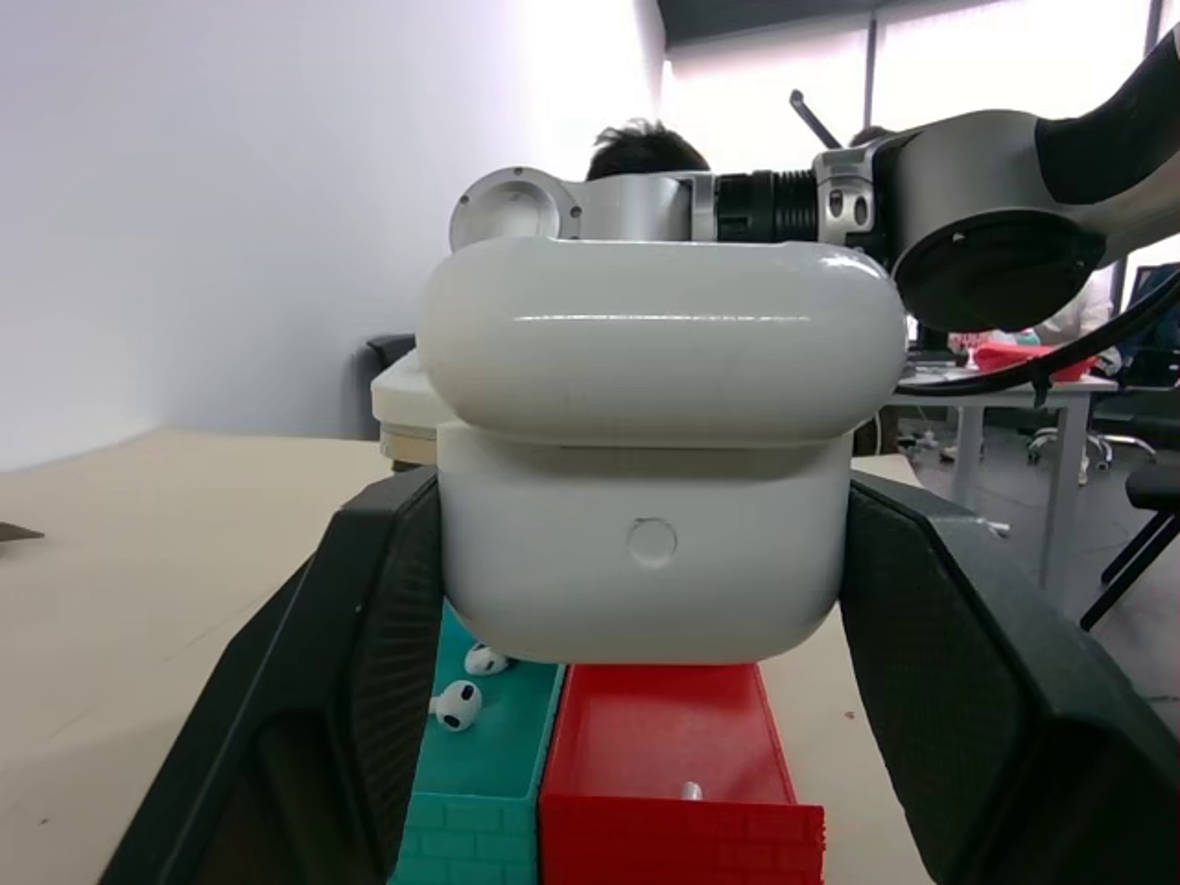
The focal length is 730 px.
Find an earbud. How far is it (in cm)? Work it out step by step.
Pixel: (456, 708)
Edges: (439, 723), (478, 689)
Size in pixels = √((478 - 439)² + (723 - 689)²) = 52 px
True size ≈ 2.0 cm
Distance from the camera = focal length × true size / size in pixels = 730 × 2.0 / 52 = 28.1 cm
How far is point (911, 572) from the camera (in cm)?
7.5
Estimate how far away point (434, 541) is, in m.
0.09
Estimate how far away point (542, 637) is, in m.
0.09
